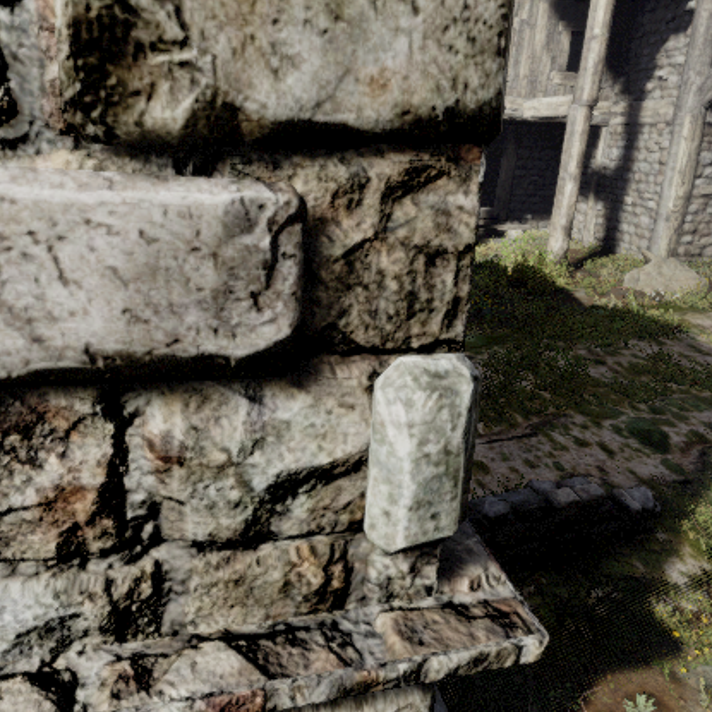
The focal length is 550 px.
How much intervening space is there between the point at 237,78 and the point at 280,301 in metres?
0.57

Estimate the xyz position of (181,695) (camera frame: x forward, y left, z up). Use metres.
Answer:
(1.70, 0.51, -0.96)

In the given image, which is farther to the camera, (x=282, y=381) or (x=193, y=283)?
(x=282, y=381)

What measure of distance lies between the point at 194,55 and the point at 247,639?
174 centimetres

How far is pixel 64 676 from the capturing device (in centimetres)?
171

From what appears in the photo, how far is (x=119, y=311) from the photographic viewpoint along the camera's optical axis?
4.40ft

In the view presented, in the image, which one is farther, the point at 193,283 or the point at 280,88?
the point at 193,283

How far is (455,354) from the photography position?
174 centimetres

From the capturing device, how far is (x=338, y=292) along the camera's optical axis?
156 cm

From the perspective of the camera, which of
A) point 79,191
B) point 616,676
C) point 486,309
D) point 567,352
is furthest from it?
point 486,309

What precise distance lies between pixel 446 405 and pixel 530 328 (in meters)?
7.20

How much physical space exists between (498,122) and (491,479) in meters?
4.45

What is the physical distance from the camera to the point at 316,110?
4.23 feet

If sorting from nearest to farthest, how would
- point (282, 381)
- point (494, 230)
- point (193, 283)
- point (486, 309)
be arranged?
1. point (193, 283)
2. point (282, 381)
3. point (486, 309)
4. point (494, 230)

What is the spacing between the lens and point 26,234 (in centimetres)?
121

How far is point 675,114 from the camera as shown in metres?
11.4

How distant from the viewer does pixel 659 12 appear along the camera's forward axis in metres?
11.7

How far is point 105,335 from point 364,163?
81 centimetres

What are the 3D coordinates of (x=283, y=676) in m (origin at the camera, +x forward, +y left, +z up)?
(1.79, 0.23, -0.94)

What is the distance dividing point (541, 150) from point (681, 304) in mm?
8297

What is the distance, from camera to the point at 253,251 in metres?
1.37

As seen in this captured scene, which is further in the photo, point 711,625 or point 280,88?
point 711,625

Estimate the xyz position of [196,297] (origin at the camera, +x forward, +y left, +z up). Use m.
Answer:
(1.38, 0.42, 0.16)
